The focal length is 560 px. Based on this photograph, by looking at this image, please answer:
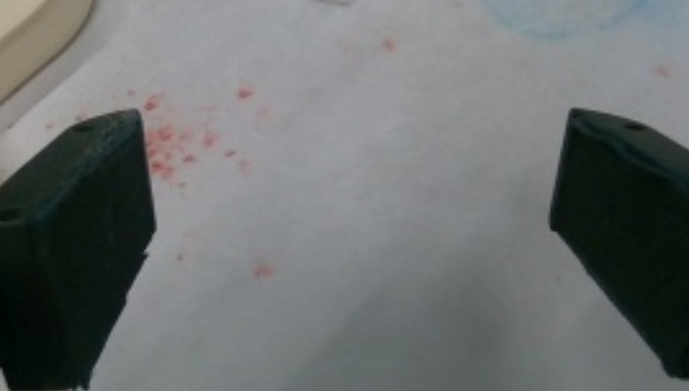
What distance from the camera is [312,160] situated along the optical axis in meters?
0.152

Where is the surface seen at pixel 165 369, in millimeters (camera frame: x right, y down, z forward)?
(-43, 42, 134)

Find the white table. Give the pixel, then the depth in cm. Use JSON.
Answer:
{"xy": [397, 297], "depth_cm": 12.9}

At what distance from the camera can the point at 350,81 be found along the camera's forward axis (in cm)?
16.1

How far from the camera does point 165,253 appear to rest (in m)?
0.149

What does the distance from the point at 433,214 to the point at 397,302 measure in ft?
0.076

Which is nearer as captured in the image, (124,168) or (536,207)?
(124,168)

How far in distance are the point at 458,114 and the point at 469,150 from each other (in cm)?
1.1

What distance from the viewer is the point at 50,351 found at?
7.6 cm

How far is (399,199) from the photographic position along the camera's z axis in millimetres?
140

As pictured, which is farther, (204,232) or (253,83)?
(253,83)

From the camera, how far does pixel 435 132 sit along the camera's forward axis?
146 millimetres

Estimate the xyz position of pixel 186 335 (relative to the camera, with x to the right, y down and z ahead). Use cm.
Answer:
(-3.9, 3.4, 13.7)

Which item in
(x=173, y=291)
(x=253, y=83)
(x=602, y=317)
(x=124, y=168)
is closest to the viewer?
(x=124, y=168)

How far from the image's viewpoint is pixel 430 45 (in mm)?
160

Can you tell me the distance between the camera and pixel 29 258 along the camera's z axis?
0.071 meters

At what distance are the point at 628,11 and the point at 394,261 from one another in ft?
0.301

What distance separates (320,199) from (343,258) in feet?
0.059
